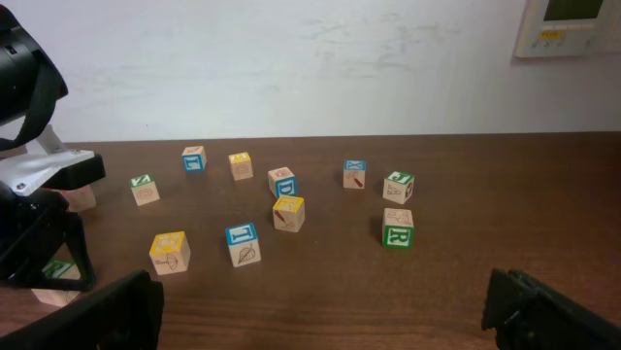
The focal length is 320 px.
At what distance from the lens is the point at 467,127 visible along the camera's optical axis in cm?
59.1

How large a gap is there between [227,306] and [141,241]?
6.17 inches

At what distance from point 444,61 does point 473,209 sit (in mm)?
275

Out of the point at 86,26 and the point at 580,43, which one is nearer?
the point at 580,43

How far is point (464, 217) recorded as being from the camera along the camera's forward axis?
387 mm

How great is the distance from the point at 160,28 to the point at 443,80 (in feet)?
1.645

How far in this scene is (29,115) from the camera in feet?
0.674

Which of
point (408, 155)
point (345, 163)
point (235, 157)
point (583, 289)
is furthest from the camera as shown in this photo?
point (408, 155)

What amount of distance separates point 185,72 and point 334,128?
0.964ft

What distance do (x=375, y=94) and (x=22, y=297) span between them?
0.551 metres

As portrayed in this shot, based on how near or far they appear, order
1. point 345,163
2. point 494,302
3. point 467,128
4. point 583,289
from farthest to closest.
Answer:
1. point 467,128
2. point 345,163
3. point 583,289
4. point 494,302

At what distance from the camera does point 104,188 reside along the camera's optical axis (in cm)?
48.9

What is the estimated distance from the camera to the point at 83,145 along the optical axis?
639 mm

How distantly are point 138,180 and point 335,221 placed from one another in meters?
0.283

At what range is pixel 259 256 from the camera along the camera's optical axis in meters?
0.339

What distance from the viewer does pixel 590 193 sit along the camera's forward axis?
41.4 cm

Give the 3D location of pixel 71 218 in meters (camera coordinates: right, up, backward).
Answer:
(-0.197, -0.037, -0.261)

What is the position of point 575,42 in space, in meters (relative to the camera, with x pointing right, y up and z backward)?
(0.430, 0.211, -0.500)

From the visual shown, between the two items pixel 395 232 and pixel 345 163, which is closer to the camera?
pixel 395 232

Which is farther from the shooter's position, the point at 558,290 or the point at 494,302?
the point at 558,290

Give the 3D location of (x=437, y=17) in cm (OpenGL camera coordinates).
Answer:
(20.9, 25.1, -50.4)

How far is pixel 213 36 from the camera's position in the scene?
1.776 feet

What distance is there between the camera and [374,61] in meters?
0.544
